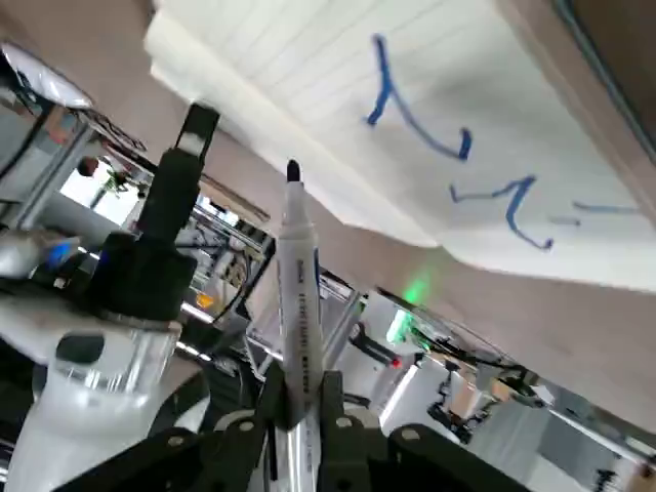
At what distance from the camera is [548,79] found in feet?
0.31

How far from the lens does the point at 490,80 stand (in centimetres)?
10.5

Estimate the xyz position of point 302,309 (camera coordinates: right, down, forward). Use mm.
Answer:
(-9, 21, 135)

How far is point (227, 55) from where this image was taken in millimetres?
174

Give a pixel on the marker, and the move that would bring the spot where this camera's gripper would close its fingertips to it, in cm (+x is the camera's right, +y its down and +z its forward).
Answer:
(296,298), offset (-0.2, -3.7, -2.2)

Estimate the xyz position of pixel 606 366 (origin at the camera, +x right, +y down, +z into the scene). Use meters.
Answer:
(0.261, 0.112, 0.371)

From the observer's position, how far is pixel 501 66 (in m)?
0.10

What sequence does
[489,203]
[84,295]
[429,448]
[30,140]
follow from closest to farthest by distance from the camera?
[429,448], [489,203], [84,295], [30,140]

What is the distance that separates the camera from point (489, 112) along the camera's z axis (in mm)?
117

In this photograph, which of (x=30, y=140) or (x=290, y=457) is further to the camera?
(x=30, y=140)

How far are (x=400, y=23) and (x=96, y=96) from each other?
692mm

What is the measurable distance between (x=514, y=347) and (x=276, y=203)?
422mm

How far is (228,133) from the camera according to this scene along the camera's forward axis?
35.4cm

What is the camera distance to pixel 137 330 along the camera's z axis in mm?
294

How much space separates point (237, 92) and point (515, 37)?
158mm

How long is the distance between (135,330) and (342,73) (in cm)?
24.6

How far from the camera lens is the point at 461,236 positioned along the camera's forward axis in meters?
0.22

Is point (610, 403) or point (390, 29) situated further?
point (610, 403)
